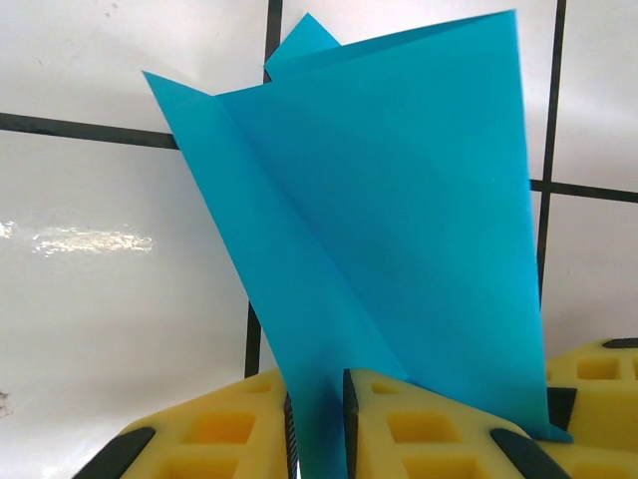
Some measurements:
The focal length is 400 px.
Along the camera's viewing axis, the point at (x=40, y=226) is 96 millimeters out.
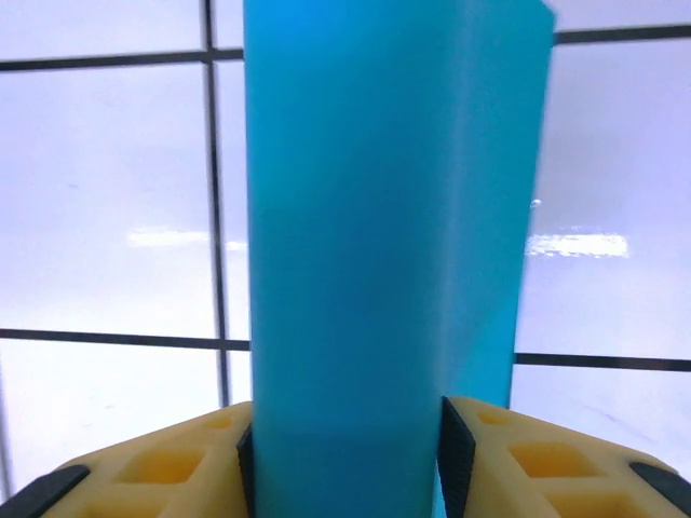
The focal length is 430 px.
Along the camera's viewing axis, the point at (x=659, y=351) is 135 millimeters out.
